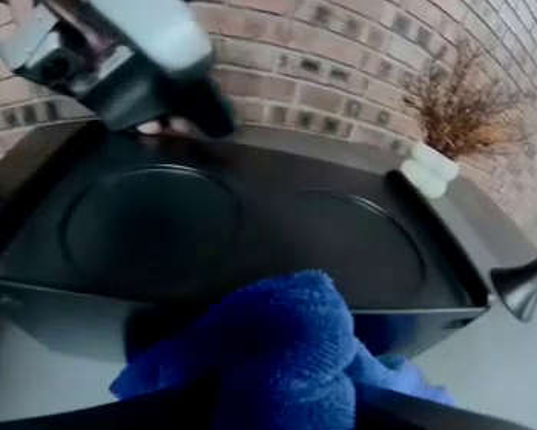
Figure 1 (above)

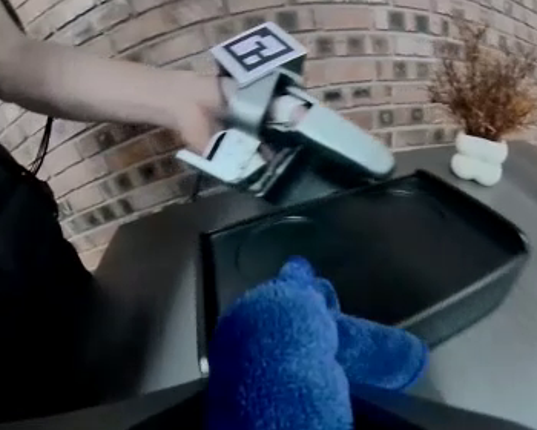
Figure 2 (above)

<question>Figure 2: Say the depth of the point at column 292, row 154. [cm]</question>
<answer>Around 23.4 centimeters.</answer>
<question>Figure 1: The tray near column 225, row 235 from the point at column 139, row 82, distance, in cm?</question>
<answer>Around 13.0 centimeters.</answer>
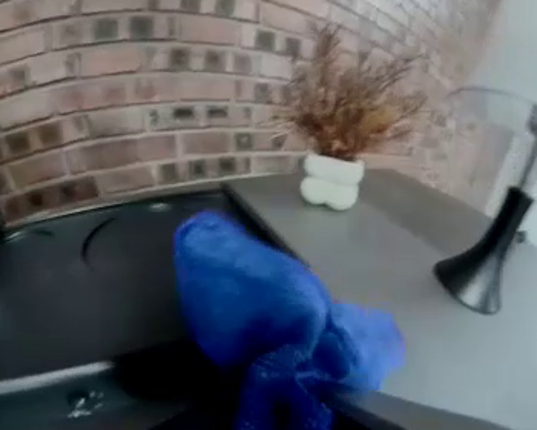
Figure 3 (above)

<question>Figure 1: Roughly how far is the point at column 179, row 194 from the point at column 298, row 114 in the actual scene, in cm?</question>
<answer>Around 52.8 centimeters.</answer>
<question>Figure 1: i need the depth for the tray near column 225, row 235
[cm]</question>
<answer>Around 10.4 centimeters.</answer>
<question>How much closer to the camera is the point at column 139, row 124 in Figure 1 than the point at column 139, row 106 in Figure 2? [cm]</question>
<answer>6.4 centimeters.</answer>
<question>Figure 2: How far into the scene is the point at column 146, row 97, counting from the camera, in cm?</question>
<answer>Around 21.8 centimeters.</answer>
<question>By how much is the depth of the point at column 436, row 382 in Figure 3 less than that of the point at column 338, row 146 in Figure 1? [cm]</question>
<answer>34.6 centimeters.</answer>
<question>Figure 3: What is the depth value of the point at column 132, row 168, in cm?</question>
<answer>Around 47.0 centimeters.</answer>
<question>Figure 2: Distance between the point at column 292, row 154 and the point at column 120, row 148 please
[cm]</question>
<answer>Around 48.3 centimeters.</answer>
